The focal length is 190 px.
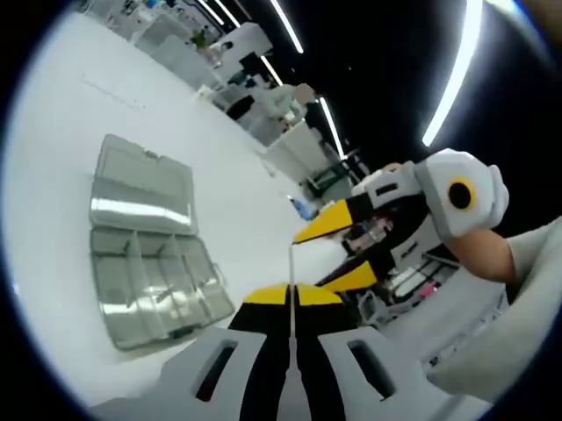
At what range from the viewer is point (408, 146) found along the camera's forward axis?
10.946 ft

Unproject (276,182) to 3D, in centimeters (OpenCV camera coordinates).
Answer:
(-7.5, -12.9, 109.8)

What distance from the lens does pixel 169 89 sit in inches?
21.56

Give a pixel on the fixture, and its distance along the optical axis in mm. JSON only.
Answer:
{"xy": [149, 263], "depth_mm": 183}

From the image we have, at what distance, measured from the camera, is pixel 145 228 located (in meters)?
0.18

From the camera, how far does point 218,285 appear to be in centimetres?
21.6

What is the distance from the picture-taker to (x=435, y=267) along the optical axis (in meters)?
3.53

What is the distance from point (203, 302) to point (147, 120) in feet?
1.45

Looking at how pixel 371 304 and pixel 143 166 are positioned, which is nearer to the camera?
pixel 143 166

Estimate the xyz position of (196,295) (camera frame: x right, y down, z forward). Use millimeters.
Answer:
(-104, 101, 172)

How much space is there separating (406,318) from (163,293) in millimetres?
2829

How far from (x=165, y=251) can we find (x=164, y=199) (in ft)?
0.24

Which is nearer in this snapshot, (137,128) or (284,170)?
(137,128)

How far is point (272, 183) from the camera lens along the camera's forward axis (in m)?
1.02

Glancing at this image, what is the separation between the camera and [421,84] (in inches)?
75.24

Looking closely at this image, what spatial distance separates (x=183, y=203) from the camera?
9.92 inches

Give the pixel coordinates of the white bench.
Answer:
(53, 132)

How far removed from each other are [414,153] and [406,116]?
3.002 feet

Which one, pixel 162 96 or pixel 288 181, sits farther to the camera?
pixel 288 181

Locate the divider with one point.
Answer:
[291, 263]
